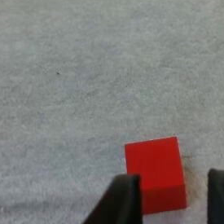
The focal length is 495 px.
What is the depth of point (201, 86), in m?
0.44
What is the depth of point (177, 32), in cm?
48.1
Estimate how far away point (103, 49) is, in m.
0.48
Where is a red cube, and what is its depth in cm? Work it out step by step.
Position in the image: (156, 173)
Edges: (151, 140), (161, 212)
Size in the image = sqrt((161 - 151)^2 + (212 - 140)^2) = 73 px
Actual size ≈ 5.4 cm
Distance = focal length * actual size / size in the image = 495 * 5.4 / 73 = 36.6 cm
